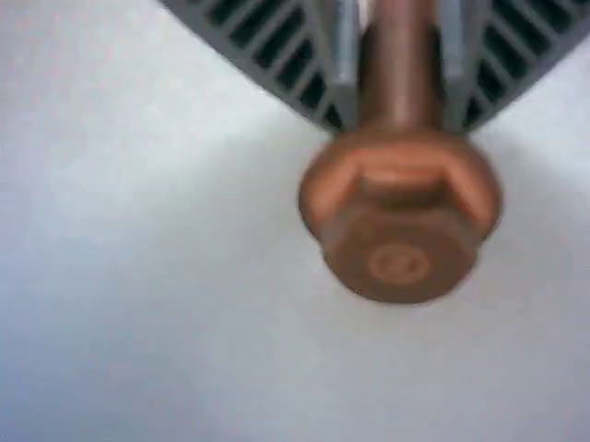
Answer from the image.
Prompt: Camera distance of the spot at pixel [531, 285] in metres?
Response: ~0.131 metres

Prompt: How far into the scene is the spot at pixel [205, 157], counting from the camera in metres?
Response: ~0.128 metres

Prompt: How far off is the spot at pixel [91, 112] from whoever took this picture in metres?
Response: ~0.126 metres

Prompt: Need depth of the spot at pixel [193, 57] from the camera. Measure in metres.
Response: ~0.112 metres

